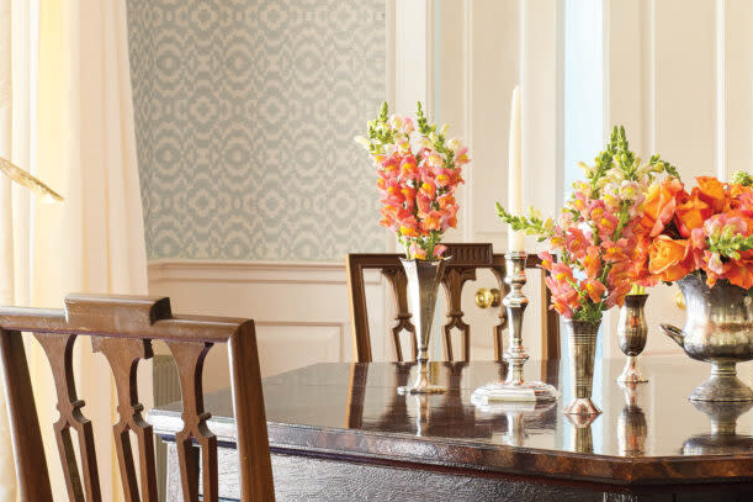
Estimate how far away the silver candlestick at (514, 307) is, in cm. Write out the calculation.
Endpoints: (522, 249), (482, 411)
Physical size ≈ 25.2 cm
Size in pixels = √((522 - 482)² + (411 - 249)²) = 167 px
Focal length ≈ 2130 px
Depth = focal length × physical size / size in pixels = 2130 × 25.2 / 167 = 321.4 cm
